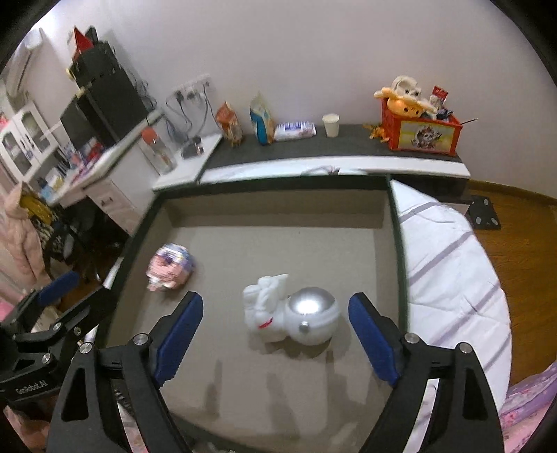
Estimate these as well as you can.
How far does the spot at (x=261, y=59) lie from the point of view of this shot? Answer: I'd estimate 0.70 m.
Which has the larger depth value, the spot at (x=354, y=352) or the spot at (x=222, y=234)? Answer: The spot at (x=222, y=234) sits farther back.
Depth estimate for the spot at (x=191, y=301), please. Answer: Approximately 0.10 m.
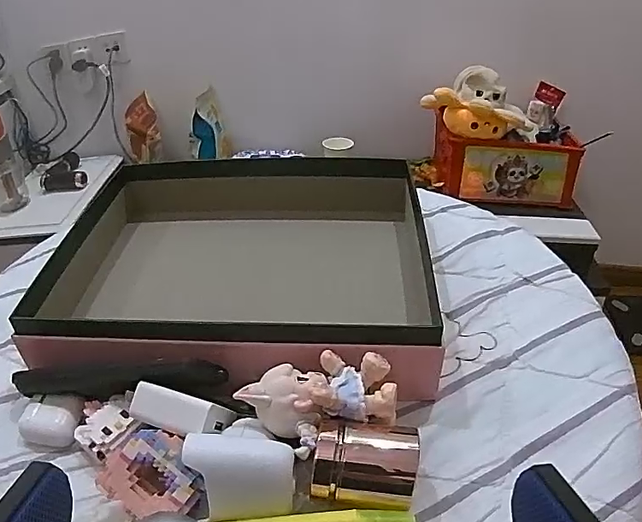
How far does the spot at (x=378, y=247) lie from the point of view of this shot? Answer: I'd estimate 0.46 m.
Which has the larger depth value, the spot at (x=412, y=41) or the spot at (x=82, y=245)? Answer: The spot at (x=412, y=41) sits farther back.
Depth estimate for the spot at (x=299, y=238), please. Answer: Approximately 0.48 m.
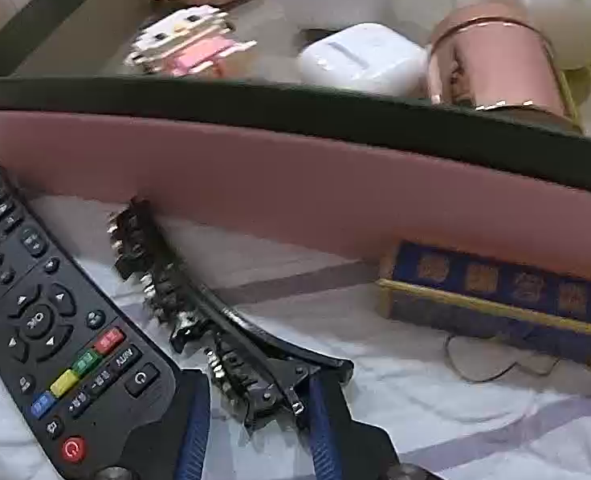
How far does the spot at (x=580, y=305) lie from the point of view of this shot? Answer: I'd estimate 0.11 m.
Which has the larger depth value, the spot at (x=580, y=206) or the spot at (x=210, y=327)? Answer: The spot at (x=210, y=327) sits farther back.
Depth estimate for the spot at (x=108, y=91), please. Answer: Approximately 0.12 m.
